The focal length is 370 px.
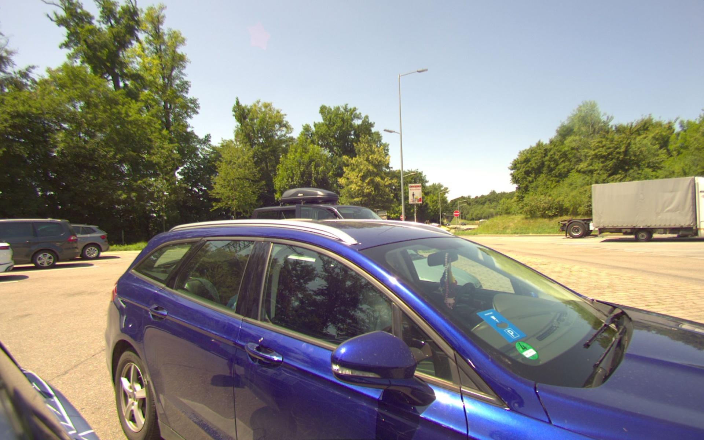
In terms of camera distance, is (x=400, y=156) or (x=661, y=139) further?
(x=661, y=139)

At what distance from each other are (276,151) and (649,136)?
142 ft

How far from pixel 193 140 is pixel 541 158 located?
4262cm

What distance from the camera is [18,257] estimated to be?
12201 mm

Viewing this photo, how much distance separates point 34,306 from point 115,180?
2428 cm

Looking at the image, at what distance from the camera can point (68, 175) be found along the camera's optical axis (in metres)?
24.2

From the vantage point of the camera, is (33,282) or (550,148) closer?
(33,282)

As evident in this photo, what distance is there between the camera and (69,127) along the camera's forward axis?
92.1ft

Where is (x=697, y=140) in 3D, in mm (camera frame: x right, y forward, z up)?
(32071, 33465, 6968)

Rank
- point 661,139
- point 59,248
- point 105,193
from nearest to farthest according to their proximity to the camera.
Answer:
point 59,248 < point 105,193 < point 661,139

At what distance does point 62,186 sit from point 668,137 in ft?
180

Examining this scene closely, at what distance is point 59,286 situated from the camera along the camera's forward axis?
9019 millimetres

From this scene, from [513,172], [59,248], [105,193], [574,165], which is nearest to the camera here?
[59,248]

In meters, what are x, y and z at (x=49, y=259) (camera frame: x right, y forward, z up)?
(-10.37, 12.76, -1.39)

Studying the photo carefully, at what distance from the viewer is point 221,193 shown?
30768 mm

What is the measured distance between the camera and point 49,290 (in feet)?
27.8

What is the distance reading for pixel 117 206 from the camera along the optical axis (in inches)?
1166

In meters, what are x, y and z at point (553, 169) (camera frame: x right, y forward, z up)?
(25.57, 45.18, 5.97)

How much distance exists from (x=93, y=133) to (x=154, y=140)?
467 centimetres

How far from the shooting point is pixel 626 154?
35.4 m

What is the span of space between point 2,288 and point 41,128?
23.8m

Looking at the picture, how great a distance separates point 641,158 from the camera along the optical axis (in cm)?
3609

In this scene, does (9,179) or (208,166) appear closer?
(9,179)
